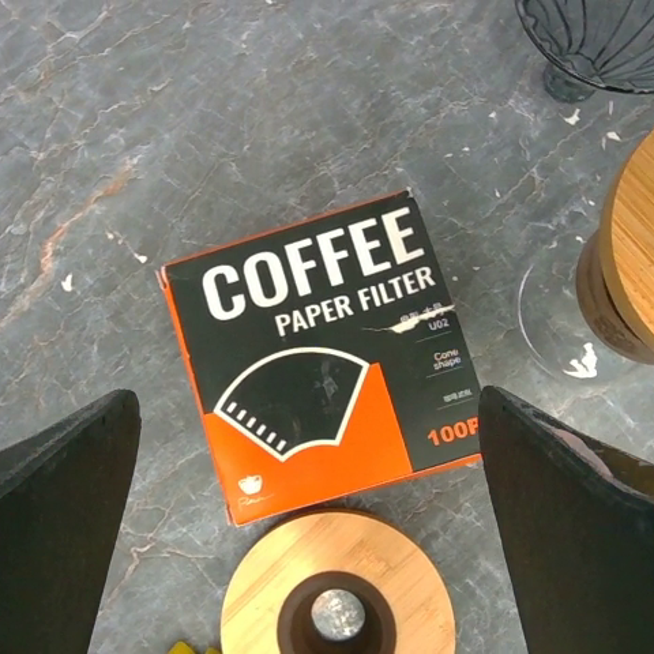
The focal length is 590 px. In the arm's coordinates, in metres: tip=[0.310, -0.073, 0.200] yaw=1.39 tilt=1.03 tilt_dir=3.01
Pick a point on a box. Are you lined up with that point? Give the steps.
Box: at (338, 388)
Going straight down, the gripper lands at: (332, 408)
Offset right in the picture ≈ 0.002 m
Offset up in the picture ≈ 0.010 m
Picture right, in the arm's axes = (cos(yaw), sin(yaw)) = (cos(1.39), sin(1.39)) = (0.180, 0.984)
Picture up, in the arm's axes = (-sin(yaw), cos(yaw)) = (-0.984, 0.180)
Move = offset right × picture right + offset up × picture up = 0.002 × (0.180, 0.984) + 0.010 × (-0.984, 0.180) = (-0.009, 0.004) m
Goal = tip + move = (0.310, -0.073) + (-0.009, 0.004) = (0.301, -0.069) m
Length of the move = √((-0.009)² + 0.004²) = 0.010 m
Lined up (within 0.02 m)? 0.010 < 0.02, so yes
